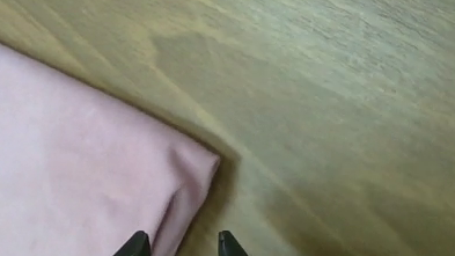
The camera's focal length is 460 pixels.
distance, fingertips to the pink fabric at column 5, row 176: 0.130 meters.
